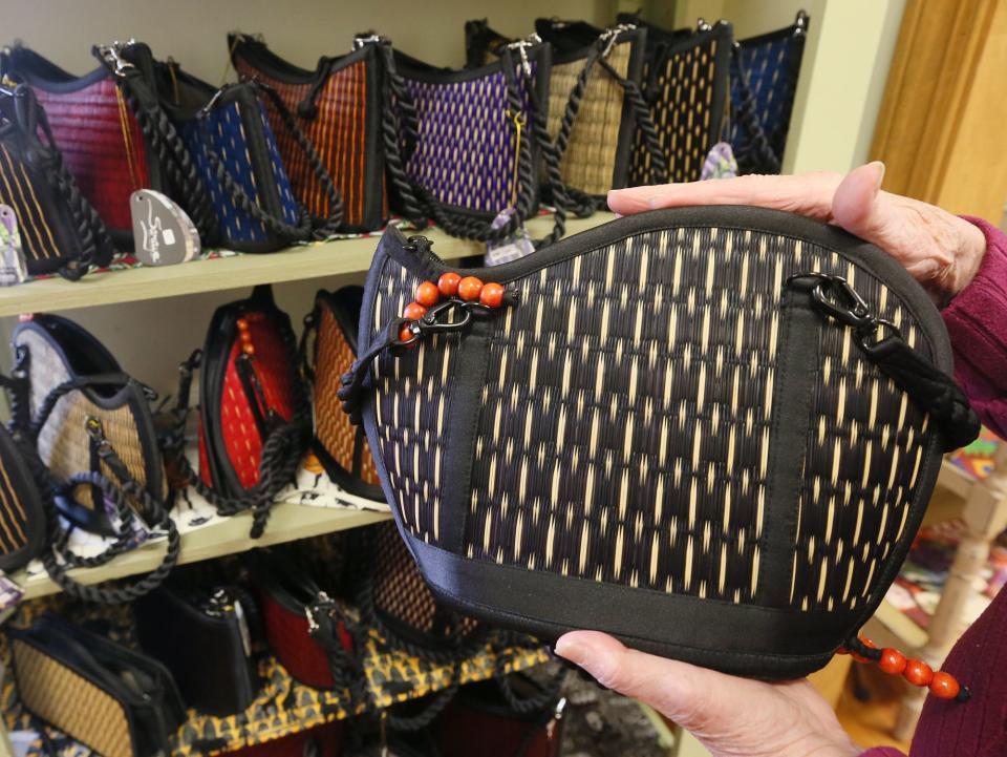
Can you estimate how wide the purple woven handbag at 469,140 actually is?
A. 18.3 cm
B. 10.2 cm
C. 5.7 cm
A
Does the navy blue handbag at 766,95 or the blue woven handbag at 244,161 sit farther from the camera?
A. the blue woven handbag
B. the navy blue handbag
B
